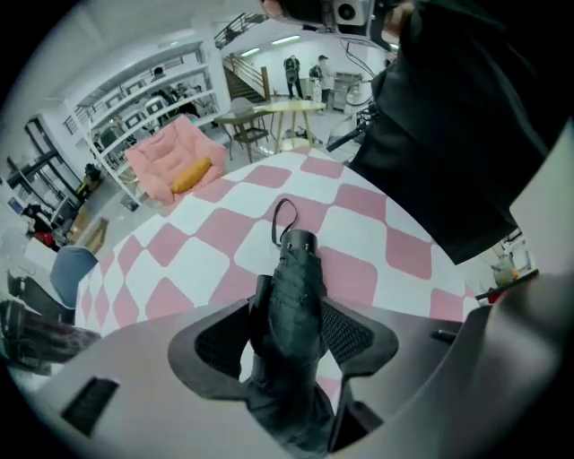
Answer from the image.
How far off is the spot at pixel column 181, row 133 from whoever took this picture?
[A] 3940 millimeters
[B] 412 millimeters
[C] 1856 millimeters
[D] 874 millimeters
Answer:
[D] 874 millimeters
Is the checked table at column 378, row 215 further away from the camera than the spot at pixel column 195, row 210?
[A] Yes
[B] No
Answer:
[B] No
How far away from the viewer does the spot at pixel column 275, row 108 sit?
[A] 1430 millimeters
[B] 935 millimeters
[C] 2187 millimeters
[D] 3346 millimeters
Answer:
[B] 935 millimeters
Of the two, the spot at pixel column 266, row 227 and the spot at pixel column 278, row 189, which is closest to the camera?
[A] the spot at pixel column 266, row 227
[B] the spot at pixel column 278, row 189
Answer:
[A] the spot at pixel column 266, row 227
